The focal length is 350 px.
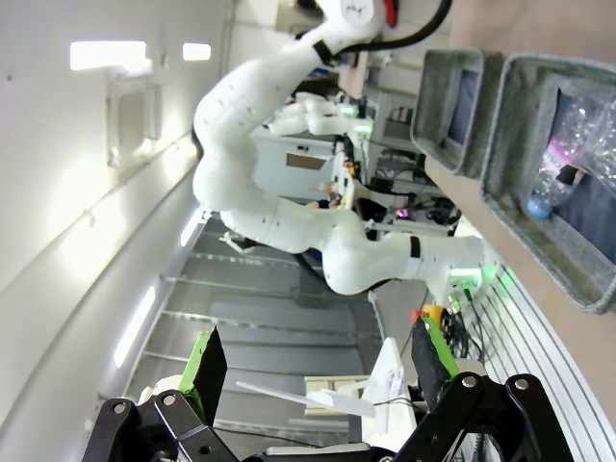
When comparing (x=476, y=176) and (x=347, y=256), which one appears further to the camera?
(x=347, y=256)

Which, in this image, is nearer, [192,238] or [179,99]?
[179,99]

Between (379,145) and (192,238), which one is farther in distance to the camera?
(192,238)

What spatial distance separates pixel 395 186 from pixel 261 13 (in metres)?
4.119

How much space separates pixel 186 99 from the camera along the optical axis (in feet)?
12.062

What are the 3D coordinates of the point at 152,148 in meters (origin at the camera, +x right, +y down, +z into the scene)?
(-1.447, -0.844, 3.045)

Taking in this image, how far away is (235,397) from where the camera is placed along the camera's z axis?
121.38 inches

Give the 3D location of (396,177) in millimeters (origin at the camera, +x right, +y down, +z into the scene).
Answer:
(584, -391, 2211)

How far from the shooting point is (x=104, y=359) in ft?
7.806

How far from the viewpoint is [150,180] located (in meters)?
3.109

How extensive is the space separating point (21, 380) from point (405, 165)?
106.62 inches

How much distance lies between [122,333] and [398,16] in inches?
185.10

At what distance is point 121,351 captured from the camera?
8.471ft

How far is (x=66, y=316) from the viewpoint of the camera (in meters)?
1.921

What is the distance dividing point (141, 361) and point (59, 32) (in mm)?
2696

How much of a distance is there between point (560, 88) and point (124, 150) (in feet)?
9.410

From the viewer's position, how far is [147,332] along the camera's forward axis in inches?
117.81

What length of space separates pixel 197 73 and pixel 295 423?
4073mm

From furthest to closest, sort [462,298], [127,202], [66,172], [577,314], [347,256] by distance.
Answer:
[127,202]
[66,172]
[462,298]
[347,256]
[577,314]

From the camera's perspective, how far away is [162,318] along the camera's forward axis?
10.775 ft

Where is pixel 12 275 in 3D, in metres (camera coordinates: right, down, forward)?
(-1.562, 0.200, 1.396)

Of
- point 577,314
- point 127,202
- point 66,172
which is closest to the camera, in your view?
point 577,314

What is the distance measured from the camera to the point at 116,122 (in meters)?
2.335
